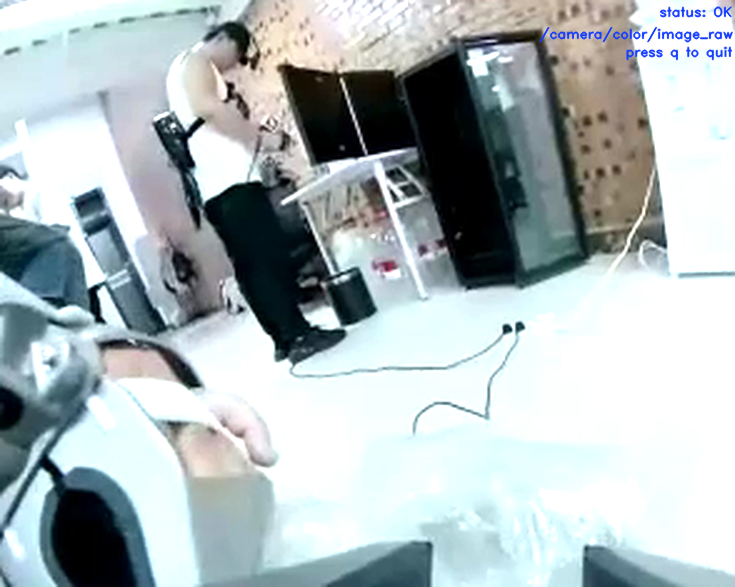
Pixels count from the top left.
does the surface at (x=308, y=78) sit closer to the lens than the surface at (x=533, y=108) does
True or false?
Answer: False
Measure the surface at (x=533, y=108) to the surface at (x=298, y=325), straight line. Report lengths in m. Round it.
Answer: 1.4
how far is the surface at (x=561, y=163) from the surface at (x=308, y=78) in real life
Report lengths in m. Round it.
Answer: 1.2
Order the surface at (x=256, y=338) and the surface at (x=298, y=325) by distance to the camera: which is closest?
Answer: surface at (x=298, y=325)
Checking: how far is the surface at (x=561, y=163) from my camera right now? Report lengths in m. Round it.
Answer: 1.5
